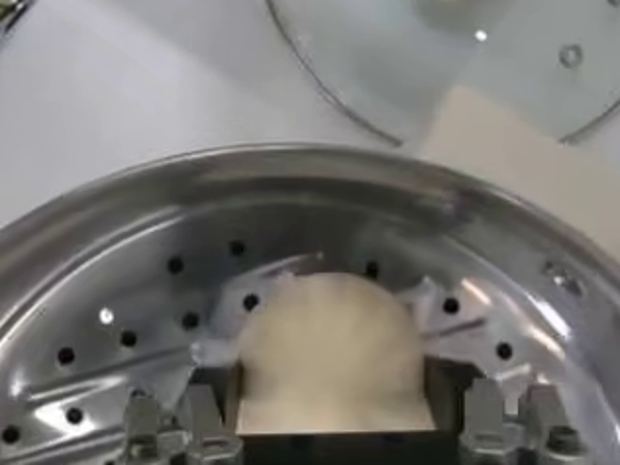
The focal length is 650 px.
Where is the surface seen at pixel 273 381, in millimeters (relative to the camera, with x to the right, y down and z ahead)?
(-12, 51, 221)

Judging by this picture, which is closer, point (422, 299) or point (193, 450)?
point (193, 450)

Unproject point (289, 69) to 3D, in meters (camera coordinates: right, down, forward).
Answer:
(-0.013, -0.104, 0.415)

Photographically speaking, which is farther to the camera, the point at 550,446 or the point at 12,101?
the point at 12,101

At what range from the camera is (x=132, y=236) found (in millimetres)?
250

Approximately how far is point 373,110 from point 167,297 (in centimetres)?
20.4

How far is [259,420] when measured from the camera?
215mm

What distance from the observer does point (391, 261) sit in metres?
0.270

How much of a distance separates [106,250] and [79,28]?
0.225m

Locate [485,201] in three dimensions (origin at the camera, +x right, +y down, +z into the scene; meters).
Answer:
(0.063, -0.011, 0.231)

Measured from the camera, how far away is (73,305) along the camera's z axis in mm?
259

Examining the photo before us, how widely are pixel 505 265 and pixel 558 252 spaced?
41 mm

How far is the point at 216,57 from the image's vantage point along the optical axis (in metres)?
0.414

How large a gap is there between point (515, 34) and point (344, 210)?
0.770 feet

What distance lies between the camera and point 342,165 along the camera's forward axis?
22.8 centimetres

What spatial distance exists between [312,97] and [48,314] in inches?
9.01

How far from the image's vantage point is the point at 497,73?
42.1cm

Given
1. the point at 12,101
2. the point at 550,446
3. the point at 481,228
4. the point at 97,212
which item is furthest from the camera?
the point at 12,101

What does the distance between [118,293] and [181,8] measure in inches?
8.91

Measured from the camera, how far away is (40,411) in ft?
0.859

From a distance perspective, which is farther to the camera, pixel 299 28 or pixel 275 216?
pixel 299 28

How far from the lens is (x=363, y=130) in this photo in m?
0.412

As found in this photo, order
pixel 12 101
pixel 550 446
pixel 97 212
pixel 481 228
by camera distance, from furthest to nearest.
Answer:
1. pixel 12 101
2. pixel 481 228
3. pixel 97 212
4. pixel 550 446
